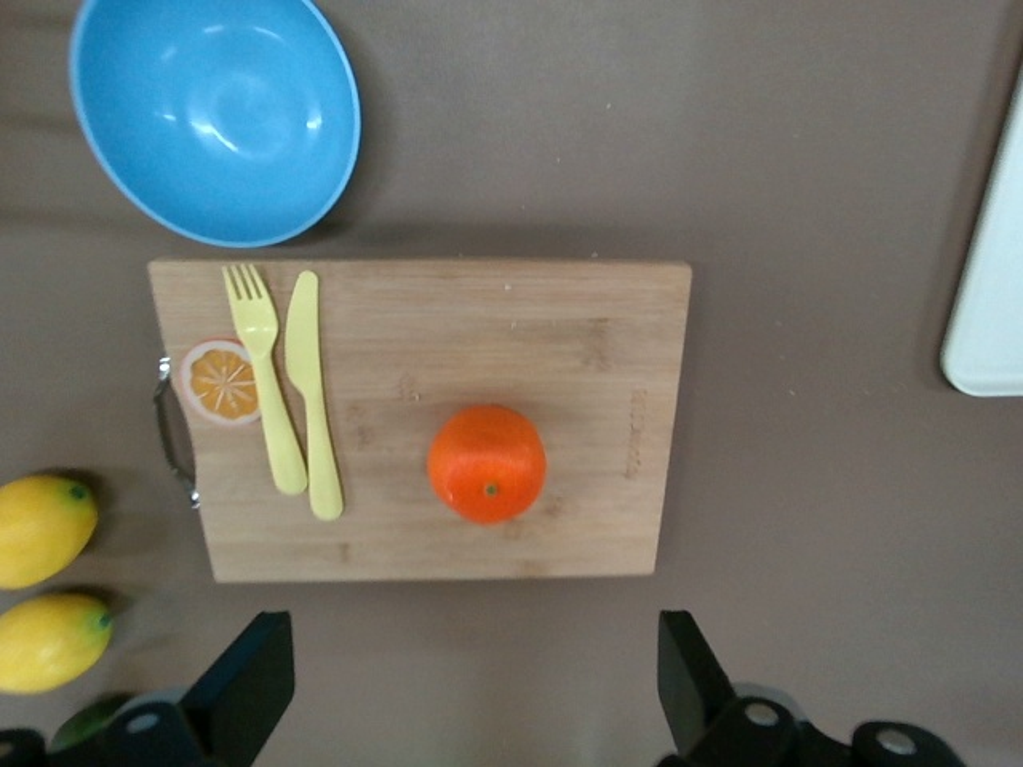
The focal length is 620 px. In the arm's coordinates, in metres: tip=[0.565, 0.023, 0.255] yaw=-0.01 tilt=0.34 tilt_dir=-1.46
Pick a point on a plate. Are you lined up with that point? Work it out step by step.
Plate: at (218, 104)
Where the gripper would land: (482, 326)
Offset right in the image: about -0.137 m
Offset up in the image: about 0.131 m
Image right, in the arm's axes = (cos(yaw), sin(yaw)) = (cos(-0.01), sin(-0.01)) = (1.000, -0.010)
Image up, in the arm's axes = (-sin(yaw), cos(yaw)) = (0.010, 1.000)
Move = offset right * image right + offset up * image up = -0.137 * (1.000, -0.010) + 0.131 * (0.010, 1.000) = (-0.136, 0.132) m
Goal = tip + move = (0.565, 0.023) + (-0.136, 0.132) = (0.429, 0.155) m
Distance to move = sqrt((-0.136)^2 + 0.132^2) = 0.190 m
Lined up (within 0.02 m)? 0.190 >= 0.02, so no
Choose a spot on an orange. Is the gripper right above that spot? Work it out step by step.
Orange: at (488, 459)
Where the gripper would land: (482, 326)
Offset right in the image: about 0.002 m
Offset up in the image: about -0.066 m
Image right, in the arm's axes = (cos(yaw), sin(yaw)) = (cos(-0.01), sin(-0.01)) = (1.000, -0.010)
Image up, in the arm's axes = (-sin(yaw), cos(yaw)) = (0.010, 1.000)
Move = offset right * image right + offset up * image up = 0.002 * (1.000, -0.010) + (-0.066) * (0.010, 1.000) = (0.001, -0.066) m
Goal = tip + move = (0.565, 0.023) + (0.001, -0.066) = (0.566, -0.043) m
Distance to move = sqrt(0.001^2 + (-0.066)^2) = 0.066 m
Lined up (within 0.02 m)? 0.066 >= 0.02, so no
